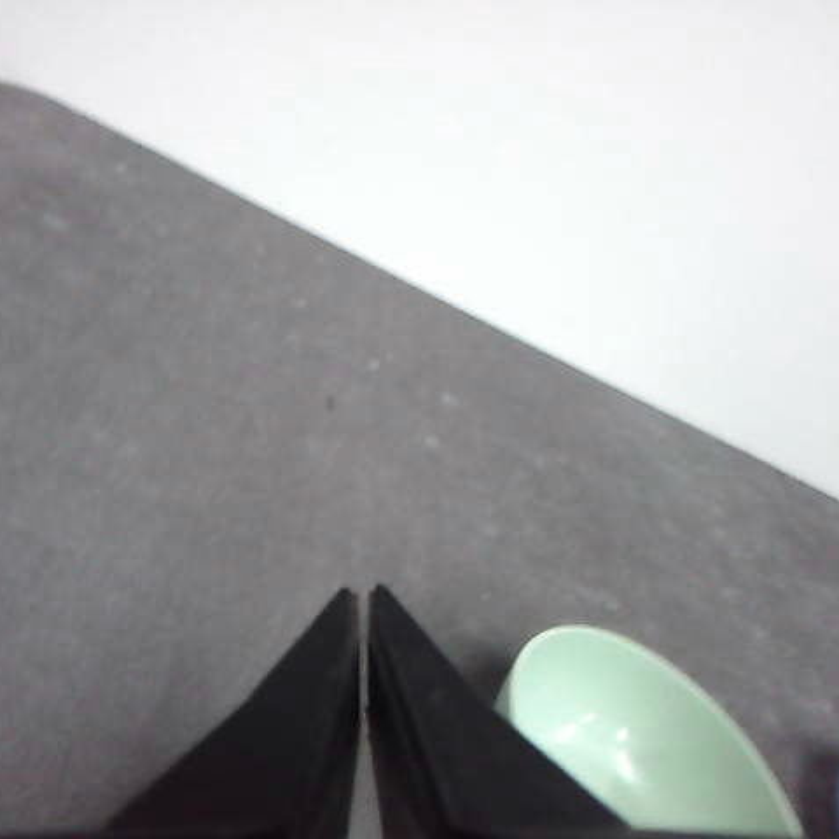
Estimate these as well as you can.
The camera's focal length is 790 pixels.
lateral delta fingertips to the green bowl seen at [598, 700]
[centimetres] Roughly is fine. right 11
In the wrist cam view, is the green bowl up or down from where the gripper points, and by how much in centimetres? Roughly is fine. down 17
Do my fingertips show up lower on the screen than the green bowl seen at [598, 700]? no
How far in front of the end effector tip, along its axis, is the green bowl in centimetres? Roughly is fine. 19
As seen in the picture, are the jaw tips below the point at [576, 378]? yes
